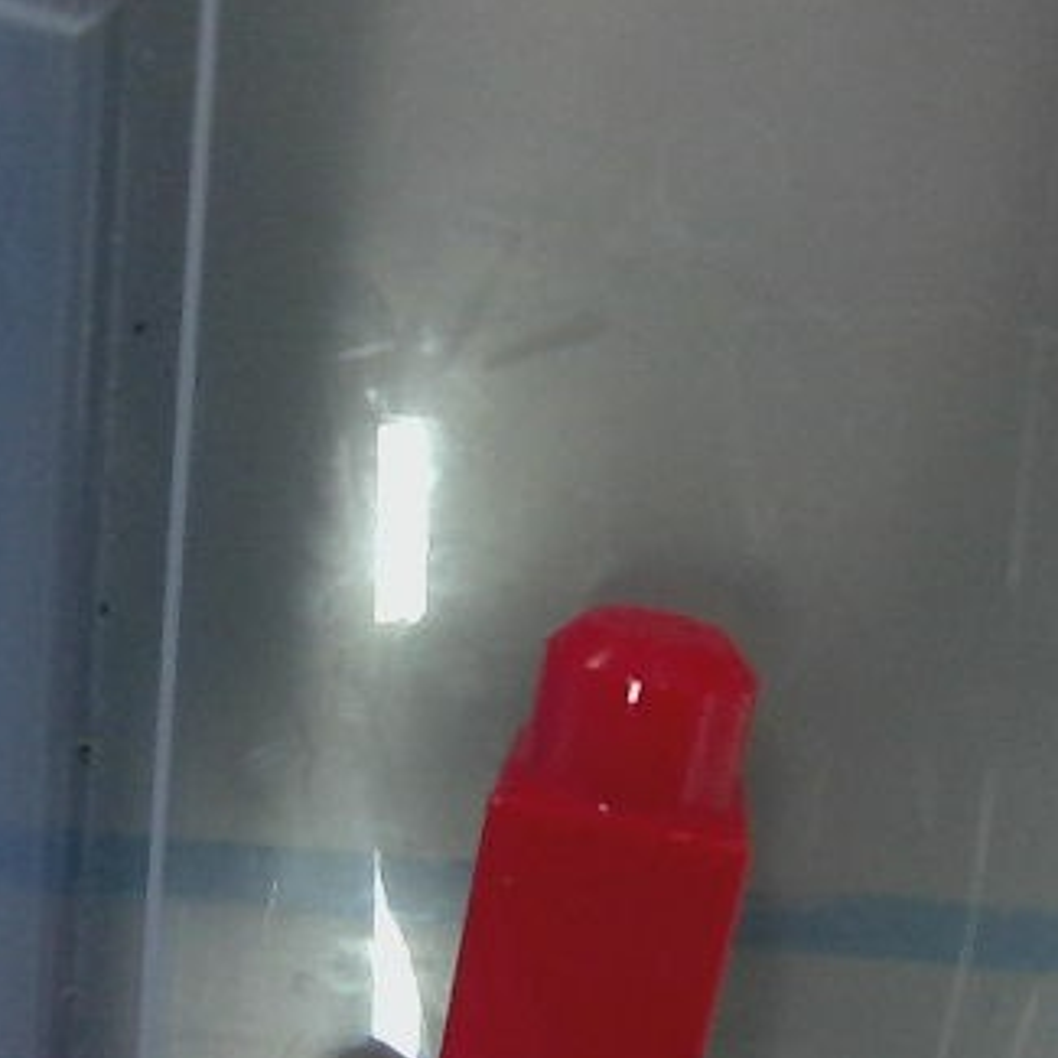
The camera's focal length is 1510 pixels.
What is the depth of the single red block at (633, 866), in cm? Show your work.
Actual size ≈ 3.1 cm
Edges: (483, 834), (744, 890)
Apparent size = √((744 - 483)² + (890 - 834)²) = 267 px
Depth = focal length · actual size / apparent size = 1510 · 3.1 / 267 = 17.5 cm
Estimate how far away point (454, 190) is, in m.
0.191
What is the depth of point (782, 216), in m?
0.190
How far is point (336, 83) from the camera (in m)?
0.188
